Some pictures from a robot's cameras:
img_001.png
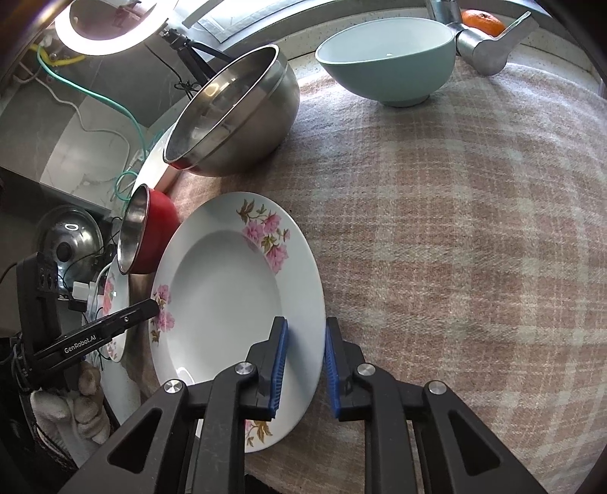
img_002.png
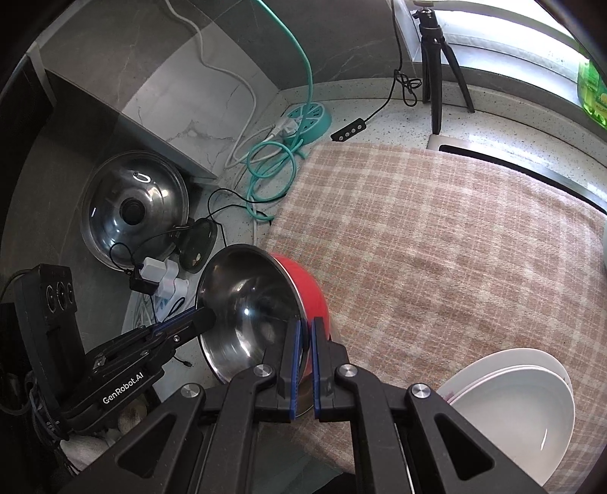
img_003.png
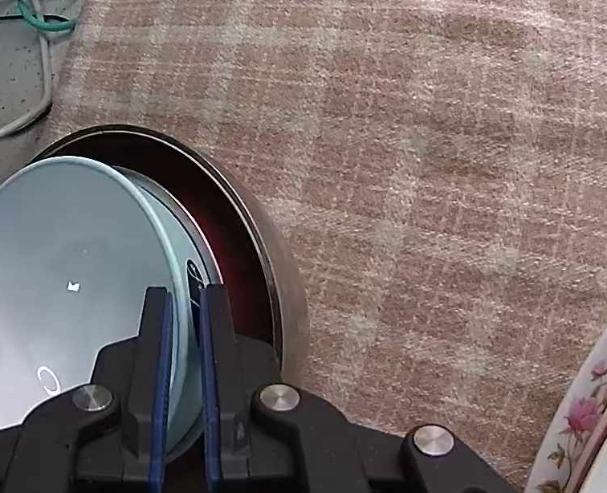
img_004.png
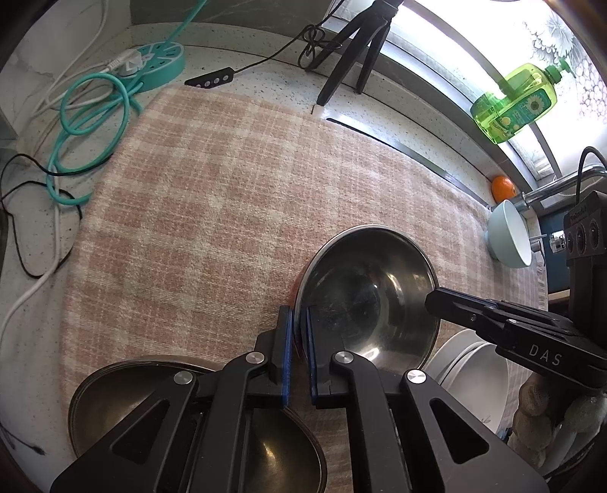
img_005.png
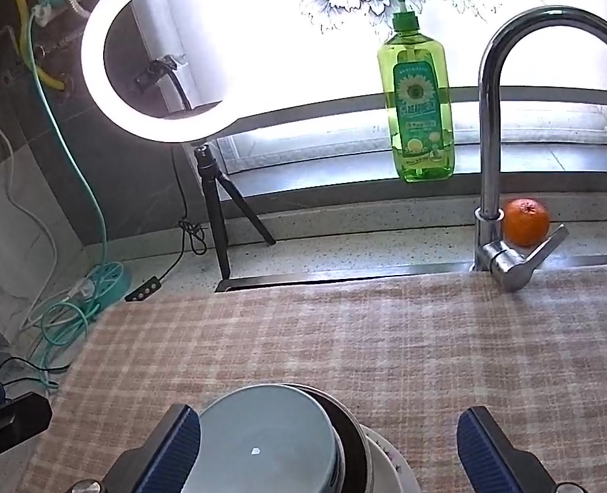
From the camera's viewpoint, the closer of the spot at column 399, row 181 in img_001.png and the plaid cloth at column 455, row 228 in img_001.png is the plaid cloth at column 455, row 228 in img_001.png.
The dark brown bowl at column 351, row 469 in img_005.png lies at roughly 209 millimetres from the camera.
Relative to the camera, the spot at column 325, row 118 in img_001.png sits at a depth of 181 millimetres.
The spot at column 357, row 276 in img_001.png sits 141 millimetres from the camera.
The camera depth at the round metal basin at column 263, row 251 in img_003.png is 134 millimetres.
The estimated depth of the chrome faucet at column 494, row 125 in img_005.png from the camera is 366 millimetres.
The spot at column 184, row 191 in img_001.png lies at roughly 273 millimetres from the camera.
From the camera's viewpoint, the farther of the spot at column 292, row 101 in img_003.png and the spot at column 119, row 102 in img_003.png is the spot at column 119, row 102 in img_003.png.
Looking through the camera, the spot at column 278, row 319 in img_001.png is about 116 millimetres away.
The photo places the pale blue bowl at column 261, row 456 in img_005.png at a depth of 222 millimetres.
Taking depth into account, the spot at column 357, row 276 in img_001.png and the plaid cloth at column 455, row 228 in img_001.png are 67 millimetres apart.
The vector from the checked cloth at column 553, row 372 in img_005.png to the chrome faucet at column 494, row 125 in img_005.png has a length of 255 millimetres.
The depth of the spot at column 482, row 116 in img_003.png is 186 millimetres.
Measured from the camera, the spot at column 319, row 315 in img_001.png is 114 millimetres away.
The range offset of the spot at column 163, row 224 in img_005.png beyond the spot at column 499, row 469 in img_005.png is 662 millimetres.
